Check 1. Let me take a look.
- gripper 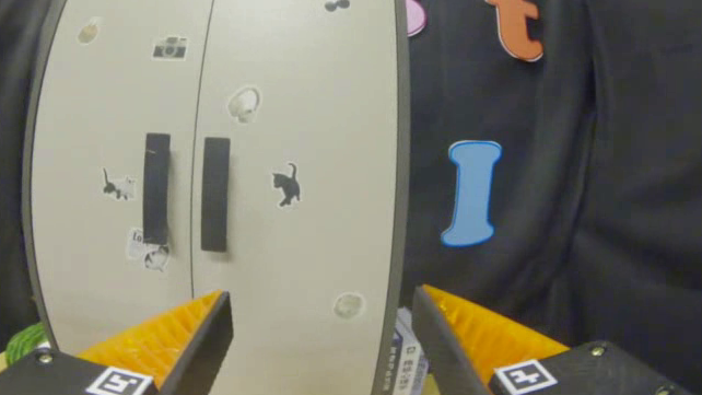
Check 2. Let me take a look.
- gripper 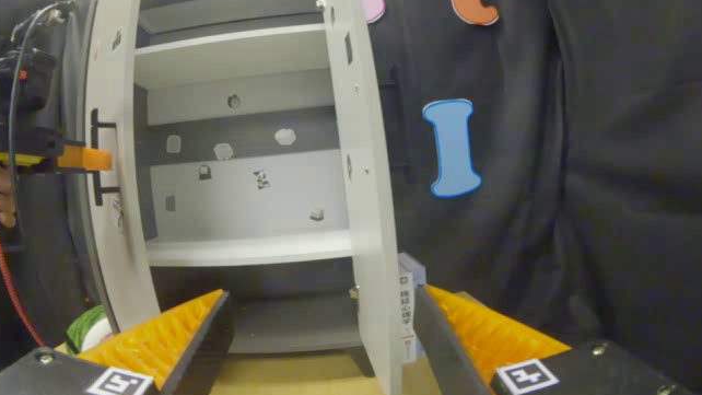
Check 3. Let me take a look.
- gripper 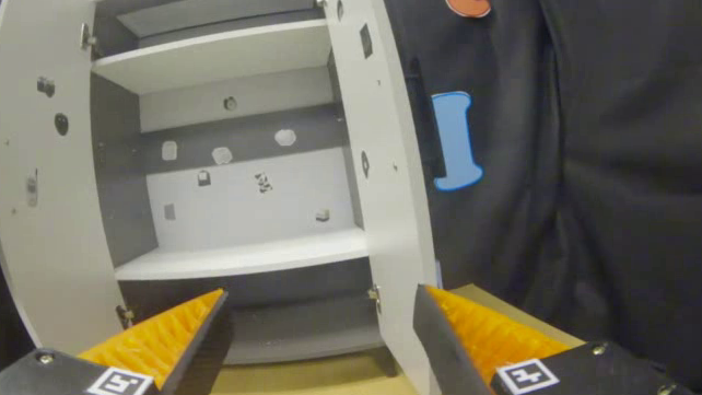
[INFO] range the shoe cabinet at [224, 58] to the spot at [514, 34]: 92.9 cm
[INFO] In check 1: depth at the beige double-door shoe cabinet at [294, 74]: 41.0 cm
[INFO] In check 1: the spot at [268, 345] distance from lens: 45.1 cm
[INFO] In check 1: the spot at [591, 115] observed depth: 89.2 cm
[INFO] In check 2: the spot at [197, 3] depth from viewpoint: 62.7 cm
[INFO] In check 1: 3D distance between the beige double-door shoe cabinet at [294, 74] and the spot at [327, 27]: 8.9 cm
